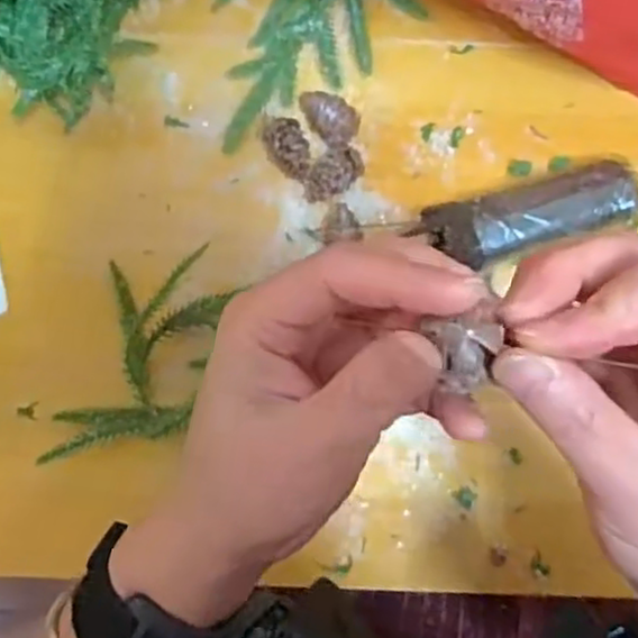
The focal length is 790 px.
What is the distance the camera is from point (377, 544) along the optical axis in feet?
1.292

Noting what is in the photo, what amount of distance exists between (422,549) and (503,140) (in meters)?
0.223

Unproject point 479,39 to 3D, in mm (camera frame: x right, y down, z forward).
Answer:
(91, -159, 447)

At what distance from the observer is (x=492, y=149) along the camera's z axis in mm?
435

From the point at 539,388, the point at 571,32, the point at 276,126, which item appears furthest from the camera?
the point at 276,126

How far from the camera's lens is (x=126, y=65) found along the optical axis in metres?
0.452

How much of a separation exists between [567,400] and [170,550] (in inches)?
5.11

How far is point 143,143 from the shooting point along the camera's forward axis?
44.4 cm

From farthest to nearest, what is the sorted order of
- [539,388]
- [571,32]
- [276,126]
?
1. [276,126]
2. [571,32]
3. [539,388]

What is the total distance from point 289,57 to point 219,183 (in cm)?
8.0

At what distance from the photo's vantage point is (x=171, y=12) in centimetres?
46.0

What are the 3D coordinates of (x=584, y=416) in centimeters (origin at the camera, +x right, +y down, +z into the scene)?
(6.8, 2.5, 20.2)

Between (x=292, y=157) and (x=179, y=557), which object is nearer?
(x=179, y=557)

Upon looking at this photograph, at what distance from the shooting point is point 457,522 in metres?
0.397

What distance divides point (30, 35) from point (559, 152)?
0.950 ft

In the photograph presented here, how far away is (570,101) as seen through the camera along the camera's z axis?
43.7cm

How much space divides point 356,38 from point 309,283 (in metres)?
0.276

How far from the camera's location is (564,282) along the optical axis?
0.211m

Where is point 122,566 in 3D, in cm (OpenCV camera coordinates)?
(-6.3, 8.0, 25.9)

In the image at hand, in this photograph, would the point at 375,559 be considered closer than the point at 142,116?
Yes

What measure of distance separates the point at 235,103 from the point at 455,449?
22.4 centimetres

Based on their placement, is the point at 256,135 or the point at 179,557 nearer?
the point at 179,557

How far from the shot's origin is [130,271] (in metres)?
0.427
